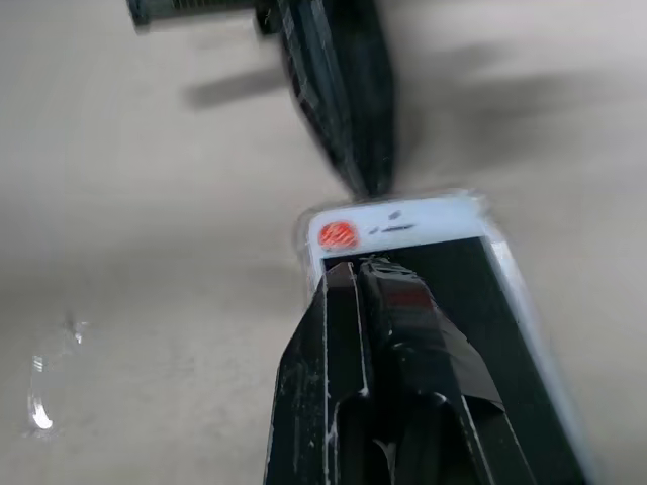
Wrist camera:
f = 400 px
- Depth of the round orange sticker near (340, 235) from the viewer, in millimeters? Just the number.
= 115
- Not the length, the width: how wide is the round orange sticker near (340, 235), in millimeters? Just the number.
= 11
